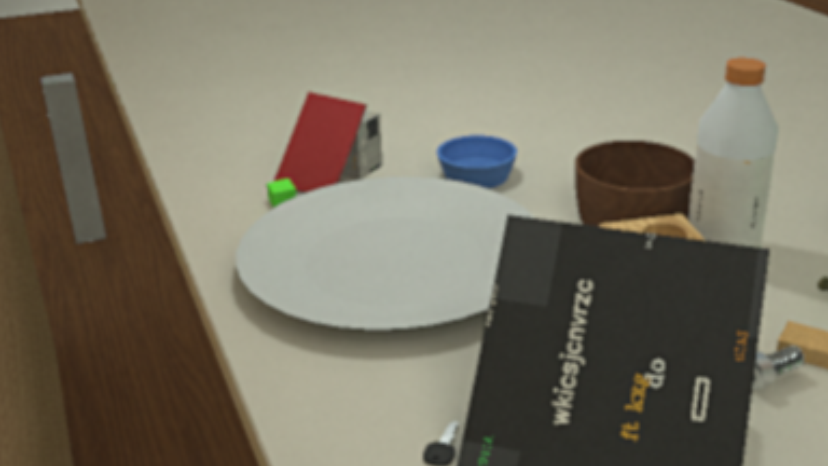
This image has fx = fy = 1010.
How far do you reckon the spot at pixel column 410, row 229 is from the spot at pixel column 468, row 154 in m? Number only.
0.156
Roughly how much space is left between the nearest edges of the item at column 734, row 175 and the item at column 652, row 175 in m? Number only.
0.009
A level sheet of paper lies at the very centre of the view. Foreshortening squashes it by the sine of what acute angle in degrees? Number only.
28
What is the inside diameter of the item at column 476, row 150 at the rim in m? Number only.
0.071
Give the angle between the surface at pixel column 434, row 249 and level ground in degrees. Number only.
0
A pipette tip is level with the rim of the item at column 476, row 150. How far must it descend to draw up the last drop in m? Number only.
0.021
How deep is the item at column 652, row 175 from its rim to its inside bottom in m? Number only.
0.049
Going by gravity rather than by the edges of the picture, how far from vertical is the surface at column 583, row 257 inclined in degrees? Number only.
45
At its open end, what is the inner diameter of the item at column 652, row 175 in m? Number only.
0.102
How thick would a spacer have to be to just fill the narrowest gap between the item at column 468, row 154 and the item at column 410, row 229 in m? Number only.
0.016
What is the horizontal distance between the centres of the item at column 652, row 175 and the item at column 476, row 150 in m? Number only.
0.166
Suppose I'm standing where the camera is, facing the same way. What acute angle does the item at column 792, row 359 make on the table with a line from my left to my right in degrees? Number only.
24
